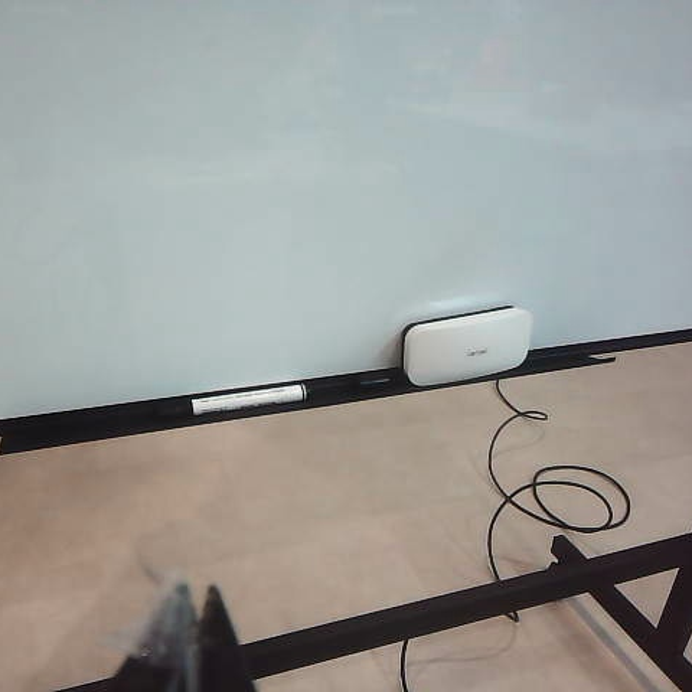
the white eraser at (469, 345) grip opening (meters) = 0.06
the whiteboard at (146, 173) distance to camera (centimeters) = 50
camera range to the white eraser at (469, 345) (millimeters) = 618
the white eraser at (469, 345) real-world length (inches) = 5
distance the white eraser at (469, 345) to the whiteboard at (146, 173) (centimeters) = 33
